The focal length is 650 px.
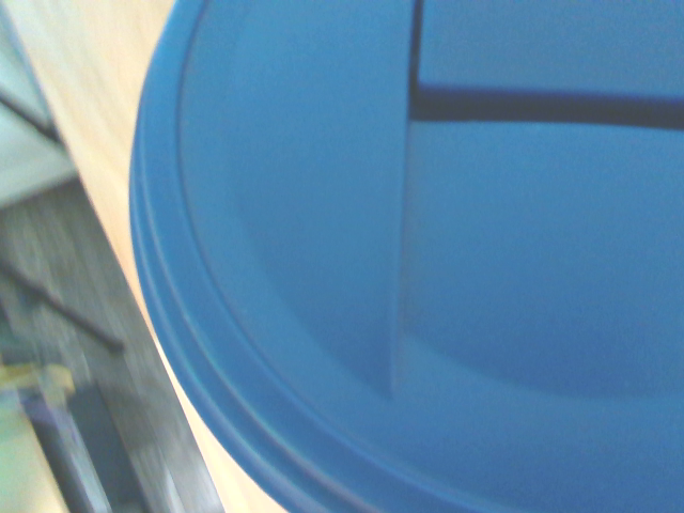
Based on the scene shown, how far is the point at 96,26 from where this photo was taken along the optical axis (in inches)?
19.77

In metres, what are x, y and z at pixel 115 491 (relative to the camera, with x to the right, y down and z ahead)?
(-0.449, 0.476, 1.291)

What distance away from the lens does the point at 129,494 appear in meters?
1.29

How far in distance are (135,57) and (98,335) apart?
102.7cm

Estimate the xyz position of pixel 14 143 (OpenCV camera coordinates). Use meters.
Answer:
(-0.689, -0.224, 1.371)

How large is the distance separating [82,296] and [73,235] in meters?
0.14

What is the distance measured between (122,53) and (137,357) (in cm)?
101.0

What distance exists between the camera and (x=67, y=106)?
0.49m

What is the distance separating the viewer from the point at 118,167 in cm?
47.8

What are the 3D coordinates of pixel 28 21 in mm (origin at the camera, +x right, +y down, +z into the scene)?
(-241, -175, 501)

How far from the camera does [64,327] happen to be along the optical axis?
4.619 feet

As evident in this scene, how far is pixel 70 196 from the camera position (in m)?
1.48

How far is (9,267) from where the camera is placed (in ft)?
4.69

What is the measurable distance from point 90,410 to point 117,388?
7.1 cm

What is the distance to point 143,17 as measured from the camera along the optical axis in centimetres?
50.5

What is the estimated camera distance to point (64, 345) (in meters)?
1.40

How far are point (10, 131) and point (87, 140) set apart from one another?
1.00m
